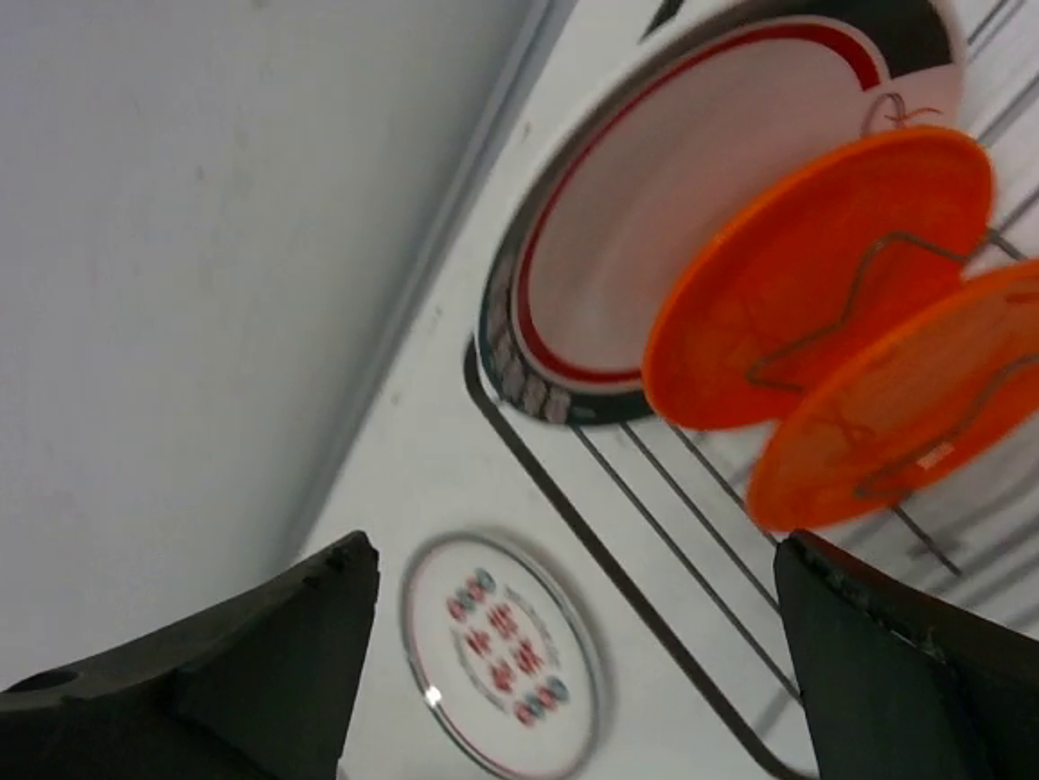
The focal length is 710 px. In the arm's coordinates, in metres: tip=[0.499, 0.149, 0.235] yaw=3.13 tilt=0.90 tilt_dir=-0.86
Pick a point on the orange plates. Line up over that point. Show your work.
Orange plates: at (818, 270)
Where the gripper would land: (801, 445)
Gap right in the picture ≈ -0.012 m, after correcting for the viewing angle (in raw pixels, the point is right of the landing spot)
Gap up in the picture ≈ 0.058 m
Picture right, in the arm's axes = (cos(yaw), sin(yaw)) = (cos(3.13), sin(3.13)) = (-1.000, 0.012)
Picture up, in the arm's axes = (-sin(yaw), cos(yaw)) = (-0.012, -1.000)
Move = gap right × picture right + gap up × picture up = -0.012 × (-1.000, 0.012) + 0.058 × (-0.012, -1.000) = (0.011, -0.058) m
Goal = tip + move = (0.499, 0.149) + (0.011, -0.058) = (0.510, 0.091) m
Length of the move = √(0.011² + (-0.058)²) = 0.059 m
Lined up to begin with (within 0.02 m)? 0.059 ≥ 0.02, so no
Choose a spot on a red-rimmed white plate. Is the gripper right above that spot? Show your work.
Red-rimmed white plate: at (666, 198)
Where the gripper would land: (801, 445)
Gap right in the picture ≈ -0.040 m
Gap up in the picture ≈ 0.081 m
Picture right, in the arm's axes = (cos(yaw), sin(yaw)) = (cos(3.13), sin(3.13)) = (-1.000, 0.012)
Picture up, in the arm's axes = (-sin(yaw), cos(yaw)) = (-0.012, -1.000)
Move = gap right × picture right + gap up × picture up = -0.040 × (-1.000, 0.012) + 0.081 × (-0.012, -1.000) = (0.039, -0.081) m
Goal = tip + move = (0.499, 0.149) + (0.039, -0.081) = (0.538, 0.068) m
Length of the move = √(0.039² + (-0.081)²) = 0.090 m
Lined up (within 0.02 m)? 0.090 ≥ 0.02, so no
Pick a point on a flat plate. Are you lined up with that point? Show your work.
Flat plate: at (500, 656)
Where the gripper would land: (801, 445)
Gap right in the picture ≈ -0.270 m
Gap up in the picture ≈ -0.221 m
Picture right, in the arm's axes = (cos(yaw), sin(yaw)) = (cos(3.13), sin(3.13)) = (-1.000, 0.012)
Picture up, in the arm's axes = (-sin(yaw), cos(yaw)) = (-0.012, -1.000)
Move = gap right × picture right + gap up × picture up = -0.270 × (-1.000, 0.012) + (-0.221) × (-0.012, -1.000) = (0.273, 0.218) m
Goal = tip + move = (0.499, 0.149) + (0.273, 0.218) = (0.772, 0.367) m
Length of the move = √(0.273² + 0.218²) = 0.349 m
Lined up (within 0.02 m)? 0.349 ≥ 0.02, so no
